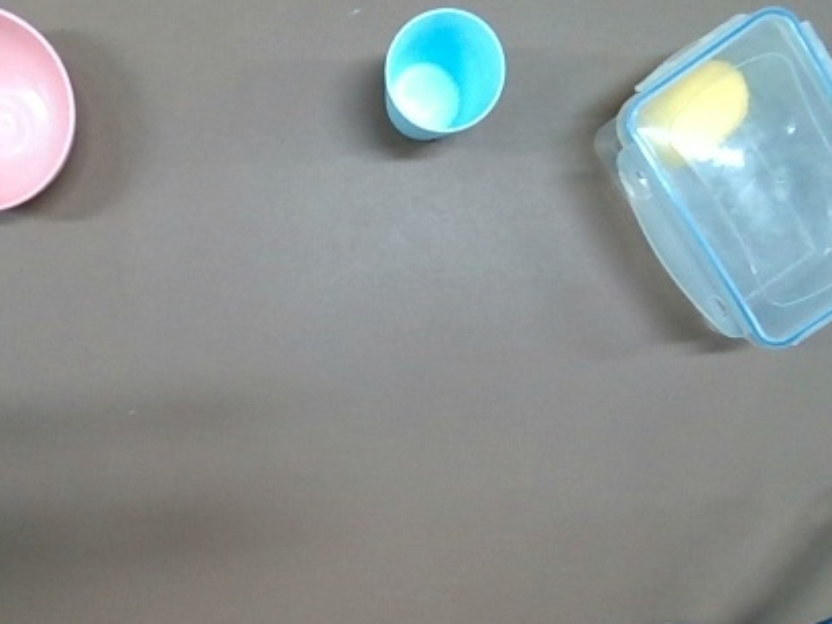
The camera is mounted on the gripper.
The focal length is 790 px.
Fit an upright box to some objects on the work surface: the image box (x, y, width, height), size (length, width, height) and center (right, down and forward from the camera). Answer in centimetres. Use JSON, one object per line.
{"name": "blue cup", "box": [384, 8, 123, 132], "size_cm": [8.1, 7.4, 6.5], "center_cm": [1.0, -15.9, 57.2]}

